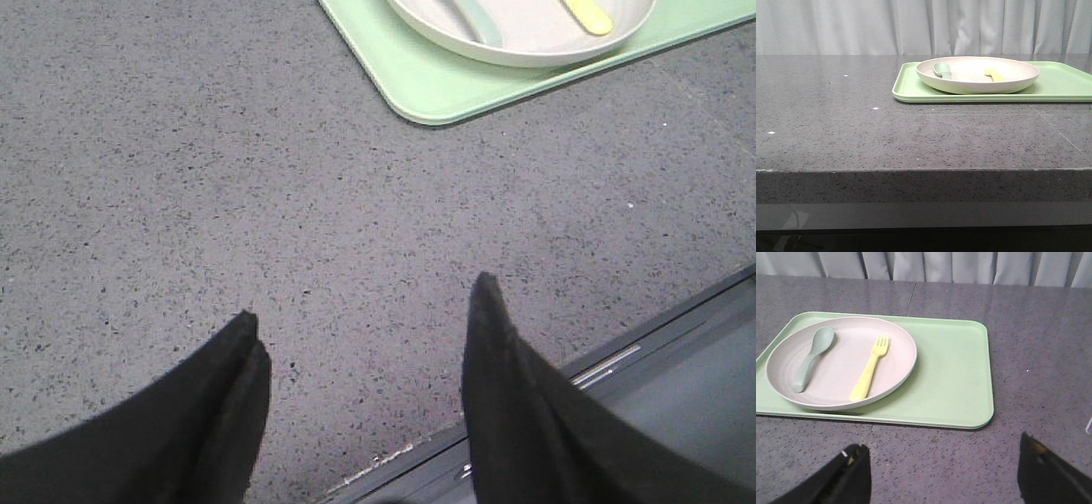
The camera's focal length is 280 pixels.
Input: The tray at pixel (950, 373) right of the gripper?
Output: yes
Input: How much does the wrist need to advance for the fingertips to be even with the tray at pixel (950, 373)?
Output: around 0.338 meters
